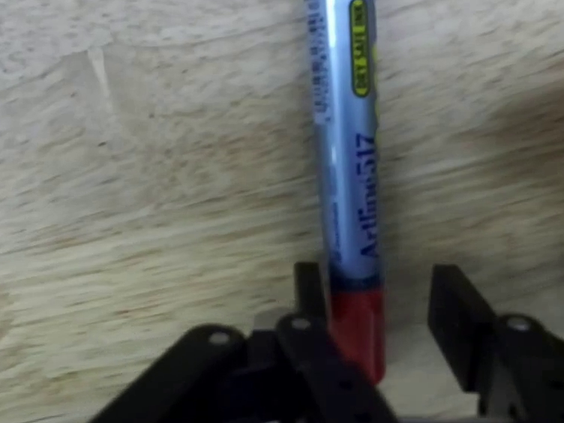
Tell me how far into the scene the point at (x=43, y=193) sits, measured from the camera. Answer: 170mm.
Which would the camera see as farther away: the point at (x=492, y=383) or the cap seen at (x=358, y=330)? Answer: The cap seen at (x=358, y=330).
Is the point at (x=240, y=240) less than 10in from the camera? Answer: Yes.
